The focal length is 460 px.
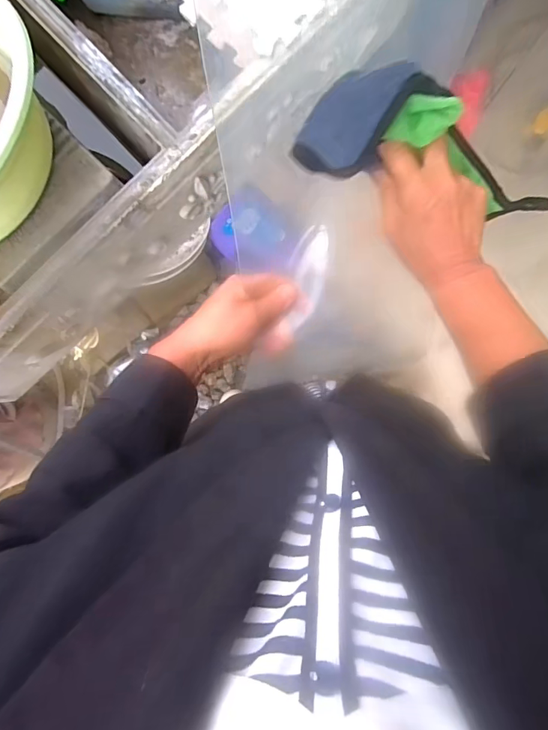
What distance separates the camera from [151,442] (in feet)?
1.21

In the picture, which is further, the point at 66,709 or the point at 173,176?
the point at 173,176

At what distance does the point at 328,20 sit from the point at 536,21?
0.94 meters

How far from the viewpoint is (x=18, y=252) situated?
2.115 feet

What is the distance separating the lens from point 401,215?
38.5cm

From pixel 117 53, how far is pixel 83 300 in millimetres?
449

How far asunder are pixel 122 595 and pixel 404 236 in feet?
1.10

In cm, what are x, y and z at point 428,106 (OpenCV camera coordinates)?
(11.4, -19.1, 34.2)

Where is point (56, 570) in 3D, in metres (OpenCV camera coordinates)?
(-0.106, 0.101, 0.221)

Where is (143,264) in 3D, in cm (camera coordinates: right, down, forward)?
(-21.7, -16.7, 76.8)

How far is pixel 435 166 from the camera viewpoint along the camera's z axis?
1.221 ft

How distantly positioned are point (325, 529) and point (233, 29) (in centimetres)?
73.3

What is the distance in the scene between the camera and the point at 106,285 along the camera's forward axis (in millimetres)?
735

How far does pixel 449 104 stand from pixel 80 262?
1.673 ft

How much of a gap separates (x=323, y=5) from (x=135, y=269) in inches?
18.04

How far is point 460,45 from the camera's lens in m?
1.32

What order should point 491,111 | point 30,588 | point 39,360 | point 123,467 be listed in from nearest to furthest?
point 30,588
point 123,467
point 39,360
point 491,111

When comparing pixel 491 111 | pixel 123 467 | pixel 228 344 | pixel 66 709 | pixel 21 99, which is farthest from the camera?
pixel 491 111

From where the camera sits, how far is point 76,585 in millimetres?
209

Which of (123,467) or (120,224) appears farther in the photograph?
(120,224)

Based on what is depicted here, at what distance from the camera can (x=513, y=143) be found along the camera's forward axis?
4.731 feet

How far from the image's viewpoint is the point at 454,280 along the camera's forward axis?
1.242 ft

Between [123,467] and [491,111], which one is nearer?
[123,467]
